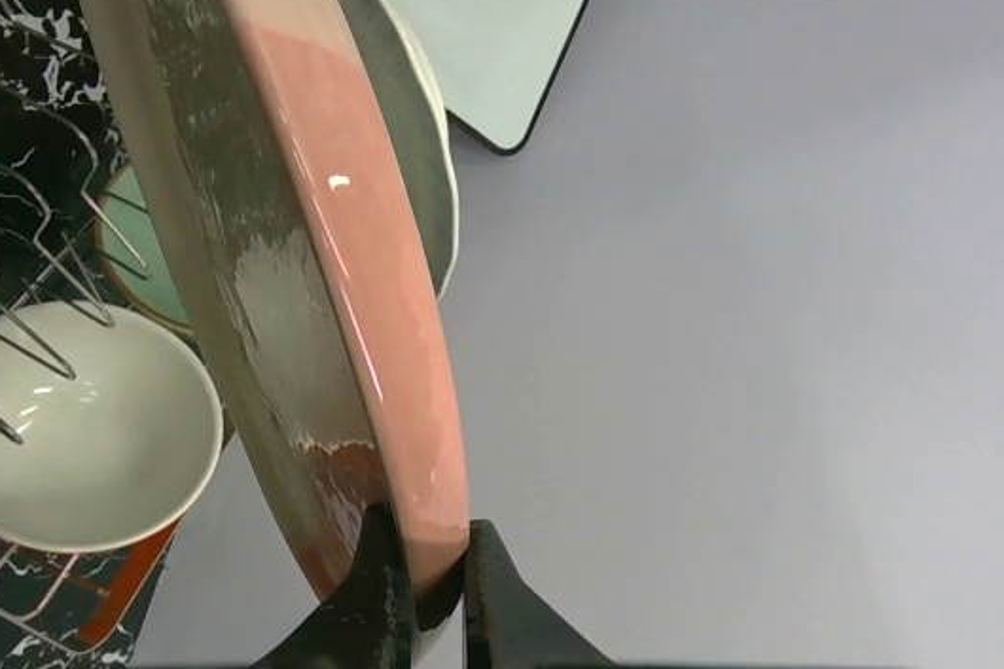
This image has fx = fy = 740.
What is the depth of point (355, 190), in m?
0.088
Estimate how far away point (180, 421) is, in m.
0.352
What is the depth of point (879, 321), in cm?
52.5
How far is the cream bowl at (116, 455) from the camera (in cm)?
33.7
